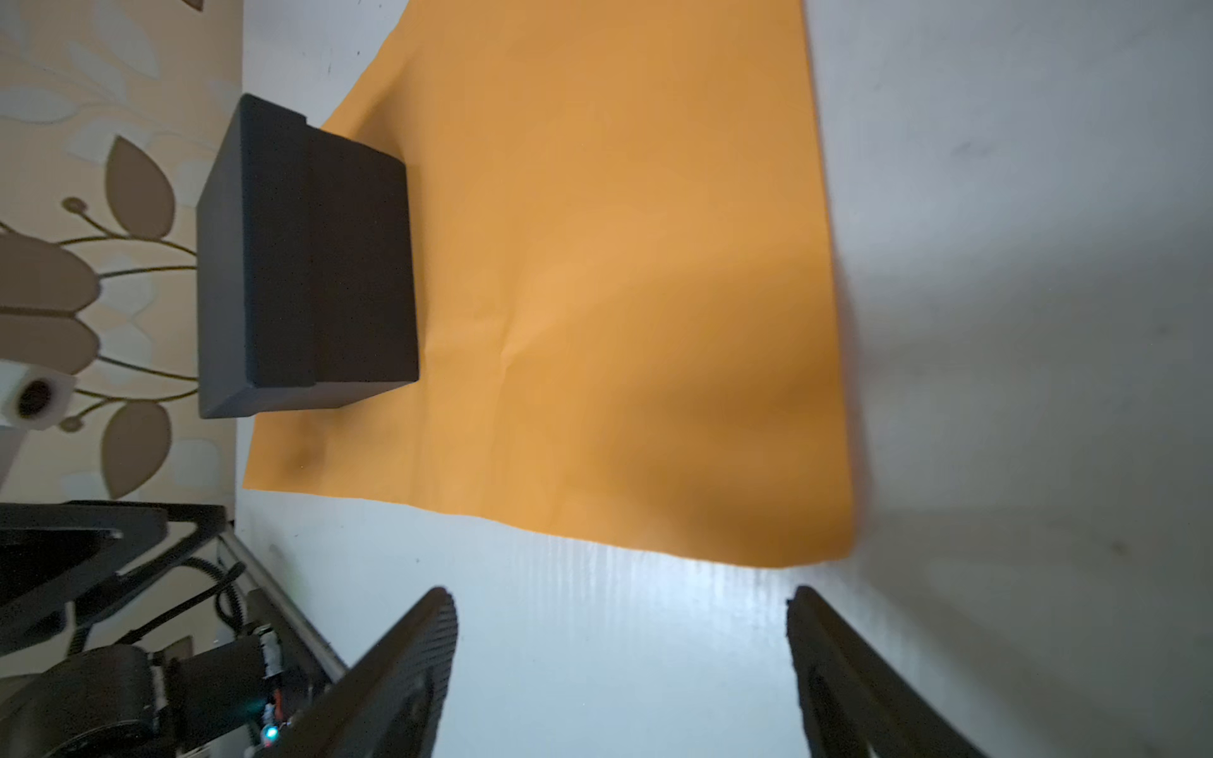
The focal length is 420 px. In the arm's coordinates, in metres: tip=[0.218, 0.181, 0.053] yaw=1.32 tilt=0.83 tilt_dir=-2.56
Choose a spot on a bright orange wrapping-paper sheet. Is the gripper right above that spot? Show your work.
Bright orange wrapping-paper sheet: pixel (621, 406)
Going straight down, the gripper lands at: (706, 553)
Error right in the image ≈ -0.030 m
Error up in the image ≈ 0.042 m
Image right, in the arm's axes = (cos(yaw), sin(yaw)) = (cos(1.32), sin(1.32)) = (0.248, 0.969)
Image up, in the arm's axes = (-sin(yaw), cos(yaw)) = (-0.969, 0.248)
Move = error right · image right + error up · image up = -0.030 · (0.248, 0.969) + 0.042 · (-0.969, 0.248) = (-0.048, -0.019) m
New position = tip + move = (0.218, 0.181) + (-0.048, -0.019) = (0.170, 0.162) m
Length of the move = √((-0.048)² + (-0.019)²) = 0.052 m
Lined up (within 0.02 m)? 0.052 ≥ 0.02, so no
